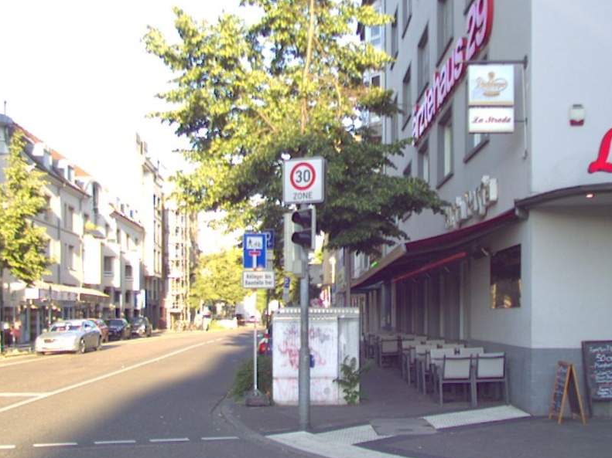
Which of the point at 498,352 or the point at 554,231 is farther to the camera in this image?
the point at 498,352

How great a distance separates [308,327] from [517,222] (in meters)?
3.81

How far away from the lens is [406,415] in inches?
477

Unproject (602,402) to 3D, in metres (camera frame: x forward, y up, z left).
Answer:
(11.33, -2.49, -4.37)

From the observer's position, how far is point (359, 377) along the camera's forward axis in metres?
13.0

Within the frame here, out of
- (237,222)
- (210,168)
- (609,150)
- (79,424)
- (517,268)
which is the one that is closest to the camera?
(79,424)

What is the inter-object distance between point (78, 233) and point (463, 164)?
44.7m

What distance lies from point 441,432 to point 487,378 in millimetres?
2650

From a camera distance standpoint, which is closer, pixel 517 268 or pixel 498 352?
pixel 517 268

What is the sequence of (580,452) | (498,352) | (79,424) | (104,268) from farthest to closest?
1. (104,268)
2. (498,352)
3. (79,424)
4. (580,452)

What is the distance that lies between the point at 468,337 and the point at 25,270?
71.1ft

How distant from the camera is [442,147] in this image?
1996 centimetres

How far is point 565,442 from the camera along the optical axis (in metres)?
9.71

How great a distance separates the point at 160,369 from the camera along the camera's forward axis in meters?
22.4

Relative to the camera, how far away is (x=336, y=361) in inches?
513

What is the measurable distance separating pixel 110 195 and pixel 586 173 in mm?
61176

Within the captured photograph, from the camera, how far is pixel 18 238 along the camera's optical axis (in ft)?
104

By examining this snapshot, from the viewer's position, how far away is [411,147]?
14.7 meters

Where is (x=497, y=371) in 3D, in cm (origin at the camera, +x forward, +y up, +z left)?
(1259, -227, -314)

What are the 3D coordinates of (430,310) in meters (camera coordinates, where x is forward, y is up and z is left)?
(22.51, -2.32, -3.63)

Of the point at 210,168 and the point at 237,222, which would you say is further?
the point at 237,222

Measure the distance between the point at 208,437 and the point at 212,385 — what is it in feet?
25.2

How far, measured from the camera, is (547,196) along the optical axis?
467 inches
